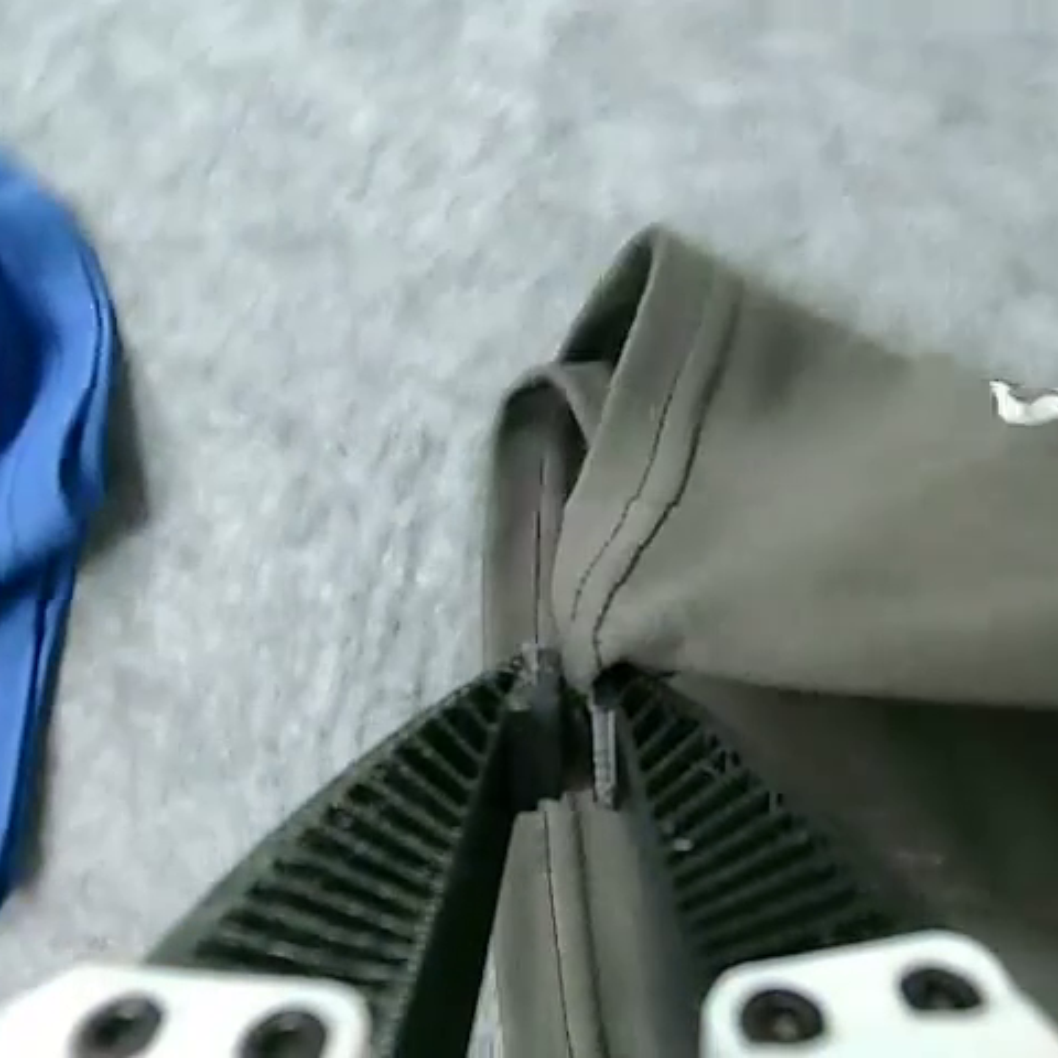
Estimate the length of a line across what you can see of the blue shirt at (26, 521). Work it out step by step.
Actual span ~ 14.3 cm
Opposite edges: (26, 173), (26, 851)
Span in the image = 851 - 173 = 678 px
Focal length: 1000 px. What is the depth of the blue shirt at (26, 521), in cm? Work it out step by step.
Distance = focal length * actual span / span in the image = 1000 * 14.3 / 678 = 21.1 cm
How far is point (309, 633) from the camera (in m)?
0.20
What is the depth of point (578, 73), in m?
0.22
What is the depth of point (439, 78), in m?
0.22
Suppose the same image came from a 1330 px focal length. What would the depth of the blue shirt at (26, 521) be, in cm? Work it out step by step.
Distance = focal length * actual span / span in the image = 1330 * 14.3 / 678 = 28.1 cm
